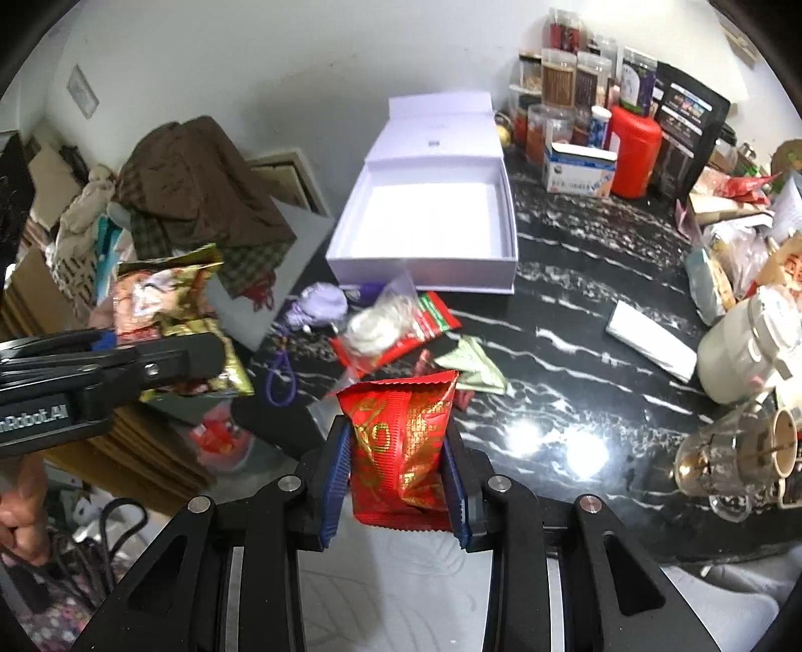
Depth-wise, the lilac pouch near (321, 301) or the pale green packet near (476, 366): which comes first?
The pale green packet.
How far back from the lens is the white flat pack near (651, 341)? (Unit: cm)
26.1 cm.
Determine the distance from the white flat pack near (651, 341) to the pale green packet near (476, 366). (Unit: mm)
216 mm.
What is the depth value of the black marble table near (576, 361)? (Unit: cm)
29.5 cm.
